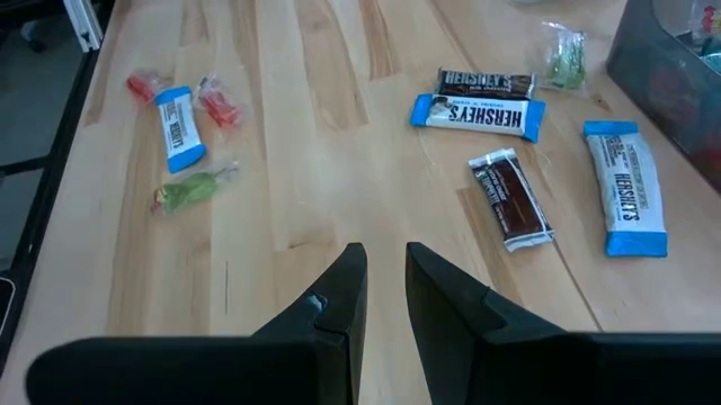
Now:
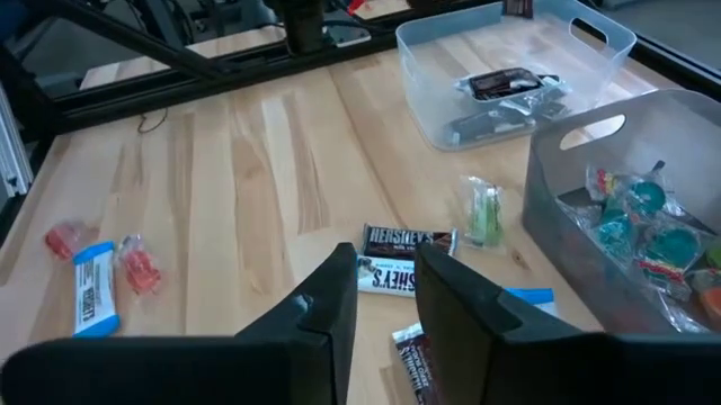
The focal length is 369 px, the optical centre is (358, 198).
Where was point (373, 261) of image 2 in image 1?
[449, 99]
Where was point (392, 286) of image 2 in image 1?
[469, 120]
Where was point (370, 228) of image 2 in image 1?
[444, 72]
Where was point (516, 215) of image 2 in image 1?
[601, 62]
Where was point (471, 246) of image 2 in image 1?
[550, 88]
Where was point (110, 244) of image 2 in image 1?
[187, 88]
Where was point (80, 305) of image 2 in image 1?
[169, 136]
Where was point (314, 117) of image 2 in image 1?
out of view
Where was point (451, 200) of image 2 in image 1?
[529, 49]
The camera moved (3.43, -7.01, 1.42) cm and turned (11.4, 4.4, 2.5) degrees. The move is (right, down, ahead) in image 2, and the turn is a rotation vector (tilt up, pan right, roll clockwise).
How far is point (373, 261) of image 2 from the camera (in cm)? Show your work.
In image 1: (449, 99)
Lens distortion: small
With the camera's turn undone = (449, 99) rotated by (-11.4, -4.4, -2.5) degrees = (414, 173)
Disparity in y = 173 − 261 = -88 px
Pixels from centre = 173 − 198 = -25 px
Depth = (focal length × move down − pixels from centre × move ahead) ÷ disparity = (369 × (-7.01) − (-25) × 1.42) ÷ (-88) = (-2586.69 − (-35.5)) ÷ (-88) = -2551.19 ÷ (-88) = 29.0 cm
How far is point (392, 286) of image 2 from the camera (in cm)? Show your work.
In image 1: (469, 120)
Lens distortion: small
With the camera's turn undone = (469, 120) rotated by (-11.4, -4.4, -2.5) degrees = (435, 191)
Disparity in y = 191 − 286 = -95 px
Pixels from centre = 191 − 198 = -7 px
Depth = (focal length × move down − pixels from centre × move ahead) ÷ disparity = (369 × (-7.01) − (-7) × 1.42) ÷ (-95) = (-2586.69 − (-9.94)) ÷ (-95) = -2576.75 ÷ (-95) = 27.1 cm
